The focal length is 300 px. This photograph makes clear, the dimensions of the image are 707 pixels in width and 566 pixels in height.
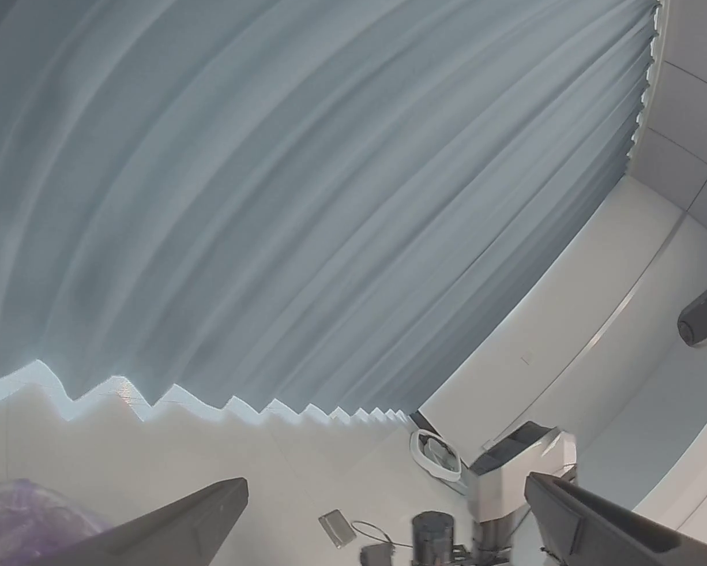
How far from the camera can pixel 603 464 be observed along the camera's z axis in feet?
4.028

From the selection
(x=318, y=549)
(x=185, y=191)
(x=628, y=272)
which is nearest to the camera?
(x=185, y=191)

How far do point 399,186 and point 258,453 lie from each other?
35.17 inches

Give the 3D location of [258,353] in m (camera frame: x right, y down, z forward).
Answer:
(-0.279, 0.200, 0.837)

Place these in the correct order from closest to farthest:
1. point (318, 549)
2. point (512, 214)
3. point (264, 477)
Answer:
point (318, 549)
point (264, 477)
point (512, 214)

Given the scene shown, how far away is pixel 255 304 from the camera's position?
79.4 centimetres

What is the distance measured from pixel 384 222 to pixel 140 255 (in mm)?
587

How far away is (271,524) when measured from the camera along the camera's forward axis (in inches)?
23.99

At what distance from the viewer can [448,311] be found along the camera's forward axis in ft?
4.489

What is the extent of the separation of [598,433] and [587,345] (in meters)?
0.621

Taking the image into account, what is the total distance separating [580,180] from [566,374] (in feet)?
4.118

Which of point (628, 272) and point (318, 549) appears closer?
point (318, 549)

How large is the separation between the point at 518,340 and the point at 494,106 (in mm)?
1654

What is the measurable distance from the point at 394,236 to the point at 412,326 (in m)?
0.525

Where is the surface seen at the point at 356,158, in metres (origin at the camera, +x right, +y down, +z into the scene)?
(0.003, -0.274, 0.646)

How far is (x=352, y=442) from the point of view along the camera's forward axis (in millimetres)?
1252

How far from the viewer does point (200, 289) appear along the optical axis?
0.681 metres

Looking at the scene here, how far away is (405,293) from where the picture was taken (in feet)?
3.550

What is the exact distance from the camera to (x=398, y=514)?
961 mm

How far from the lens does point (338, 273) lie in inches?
33.35

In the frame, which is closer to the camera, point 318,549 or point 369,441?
point 318,549

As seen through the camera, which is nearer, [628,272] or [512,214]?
[512,214]

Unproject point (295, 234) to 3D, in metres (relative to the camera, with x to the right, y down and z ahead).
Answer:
(-0.142, -0.120, 0.737)
